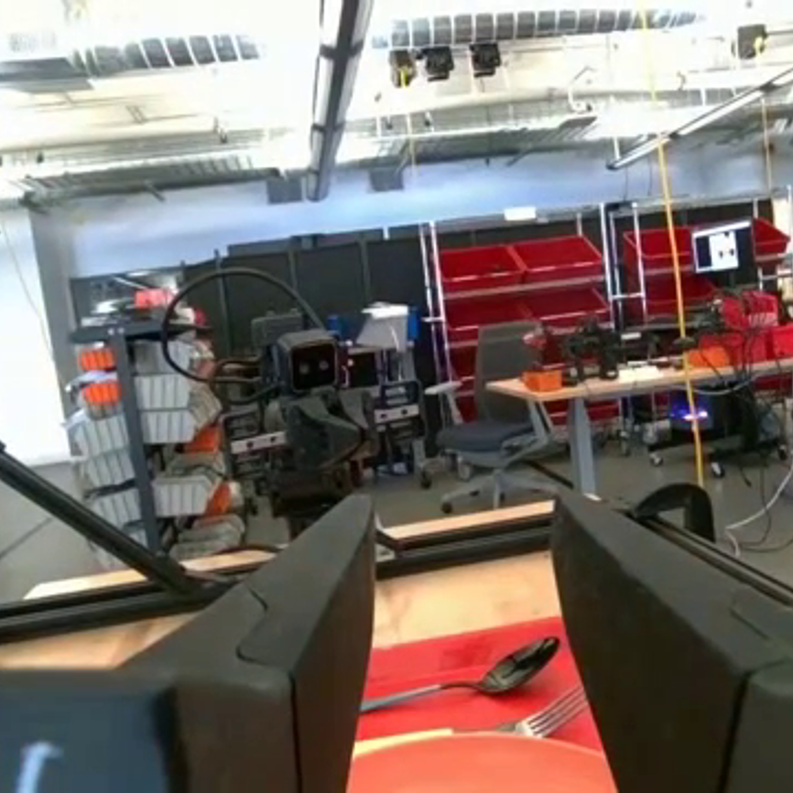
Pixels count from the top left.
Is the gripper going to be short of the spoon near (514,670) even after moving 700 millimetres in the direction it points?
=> nope
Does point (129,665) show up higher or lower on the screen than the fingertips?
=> lower
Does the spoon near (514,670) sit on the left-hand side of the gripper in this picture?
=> nope
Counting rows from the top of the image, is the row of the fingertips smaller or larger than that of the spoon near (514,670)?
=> smaller
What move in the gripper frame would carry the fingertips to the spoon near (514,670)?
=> right 76 millimetres, then down 306 millimetres, then forward 314 millimetres
